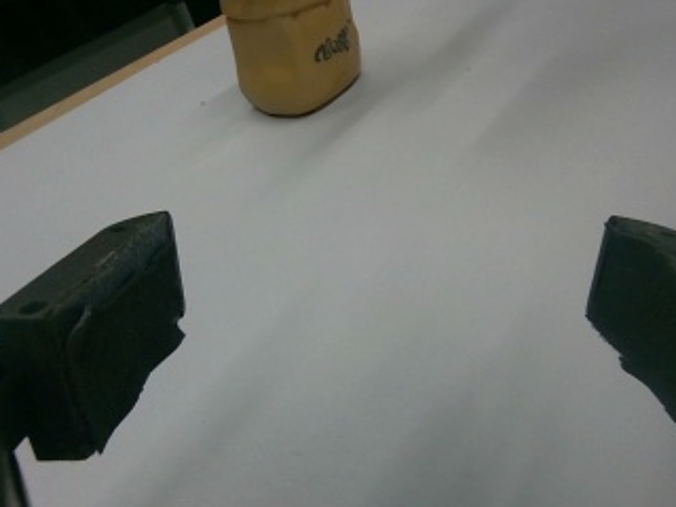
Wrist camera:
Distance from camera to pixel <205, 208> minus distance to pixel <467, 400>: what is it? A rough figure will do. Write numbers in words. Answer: Four inches.
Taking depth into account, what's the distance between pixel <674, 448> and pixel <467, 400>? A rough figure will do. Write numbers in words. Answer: Two inches.
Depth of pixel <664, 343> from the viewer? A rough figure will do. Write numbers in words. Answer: Three inches.
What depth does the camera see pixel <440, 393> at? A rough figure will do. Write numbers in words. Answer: Six inches.
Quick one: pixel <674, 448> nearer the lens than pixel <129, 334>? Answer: Nope.
